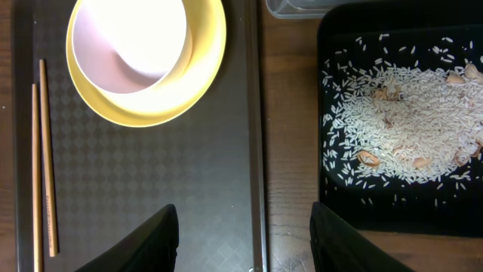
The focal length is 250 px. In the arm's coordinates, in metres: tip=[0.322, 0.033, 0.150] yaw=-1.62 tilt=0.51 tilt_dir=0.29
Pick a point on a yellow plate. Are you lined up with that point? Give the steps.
Yellow plate: pixel (146, 108)
Where the gripper would land: (268, 176)
Gap right in the picture: about -0.134 m
Gap up in the picture: about 0.073 m
Picture right, in the arm's axes = (cos(yaw), sin(yaw)) = (cos(-1.62), sin(-1.62)) = (-0.049, -0.999)
Picture up, in the arm's axes = (-sin(yaw), cos(yaw)) = (0.999, -0.049)
Move = gap right * picture right + gap up * picture up = -0.134 * (-0.049, -0.999) + 0.073 * (0.999, -0.049) = (0.079, 0.130) m
Target = tip + move = (0.322, 0.033) + (0.079, 0.130) = (0.401, 0.163) m
Distance to move = sqrt(0.079^2 + 0.130^2) = 0.152 m
Lined up (within 0.02 m)? 0.152 >= 0.02, so no
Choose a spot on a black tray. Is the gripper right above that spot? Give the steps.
Black tray: pixel (418, 22)
Where the gripper would land: (268, 176)
Gap right in the picture: about 0.134 m
Gap up in the picture: about 0.140 m
Picture right, in the arm's axes = (cos(yaw), sin(yaw)) = (cos(-1.62), sin(-1.62)) = (-0.049, -0.999)
Picture up, in the arm's axes = (-sin(yaw), cos(yaw)) = (0.999, -0.049)
Move = gap right * picture right + gap up * picture up = 0.134 * (-0.049, -0.999) + 0.140 * (0.999, -0.049) = (0.133, -0.141) m
Target = tip + move = (0.322, 0.033) + (0.133, -0.141) = (0.455, -0.108) m
Distance to move = sqrt(0.133^2 + (-0.141)^2) = 0.194 m
Lined up (within 0.02 m)? 0.194 >= 0.02, so no
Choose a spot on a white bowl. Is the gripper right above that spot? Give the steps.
White bowl: pixel (133, 42)
Where the gripper would land: (268, 176)
Gap right in the picture: about -0.150 m
Gap up in the picture: about 0.148 m
Picture right, in the arm's axes = (cos(yaw), sin(yaw)) = (cos(-1.62), sin(-1.62)) = (-0.049, -0.999)
Picture up, in the arm's axes = (-sin(yaw), cos(yaw)) = (0.999, -0.049)
Move = gap right * picture right + gap up * picture up = -0.150 * (-0.049, -0.999) + 0.148 * (0.999, -0.049) = (0.155, 0.143) m
Target = tip + move = (0.322, 0.033) + (0.155, 0.143) = (0.477, 0.176) m
Distance to move = sqrt(0.155^2 + 0.143^2) = 0.211 m
Lined up (within 0.02 m)? 0.211 >= 0.02, so no
